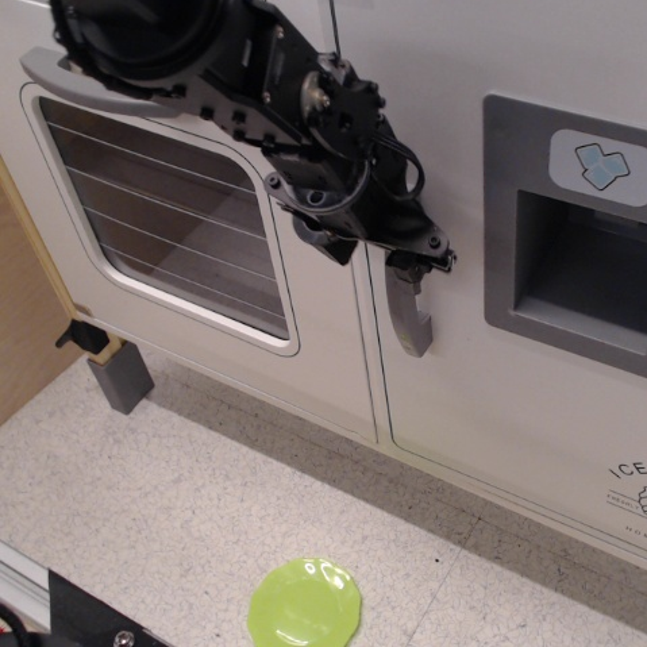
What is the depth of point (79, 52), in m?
0.24
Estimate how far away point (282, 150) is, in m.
0.33
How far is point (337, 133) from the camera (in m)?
0.31
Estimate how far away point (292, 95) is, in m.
0.28
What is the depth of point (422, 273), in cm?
42.1
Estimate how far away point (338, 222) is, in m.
0.39
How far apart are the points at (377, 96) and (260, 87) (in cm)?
8.7
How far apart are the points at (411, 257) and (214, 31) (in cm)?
19.4
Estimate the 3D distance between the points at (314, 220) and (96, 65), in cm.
18.5
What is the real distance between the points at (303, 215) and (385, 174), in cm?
6.0
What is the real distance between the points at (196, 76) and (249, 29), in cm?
3.6
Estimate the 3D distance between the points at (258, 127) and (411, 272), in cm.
14.2
